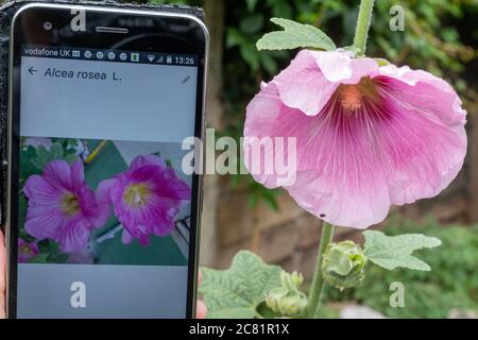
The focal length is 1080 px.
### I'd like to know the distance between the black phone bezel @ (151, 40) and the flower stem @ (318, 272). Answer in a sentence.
The estimated distance from the flower stem @ (318, 272) to the black phone bezel @ (151, 40) is 4.5 inches.

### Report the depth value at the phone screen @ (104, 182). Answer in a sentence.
Looking through the camera, the phone screen @ (104, 182) is about 16.2 inches away.

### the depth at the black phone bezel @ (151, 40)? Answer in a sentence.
The camera's distance to the black phone bezel @ (151, 40) comes out to 16.7 inches.

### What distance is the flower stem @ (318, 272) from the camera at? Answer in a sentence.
The flower stem @ (318, 272) sits 17.0 inches from the camera.

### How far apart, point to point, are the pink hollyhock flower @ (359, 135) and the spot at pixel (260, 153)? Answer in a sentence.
The Euclidean distance from the pink hollyhock flower @ (359, 135) to the spot at pixel (260, 153) measures 1.7 inches.

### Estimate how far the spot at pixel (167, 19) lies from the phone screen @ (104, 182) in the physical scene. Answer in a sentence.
The direct distance between the phone screen @ (104, 182) and the spot at pixel (167, 19) works out to 2.7 inches.

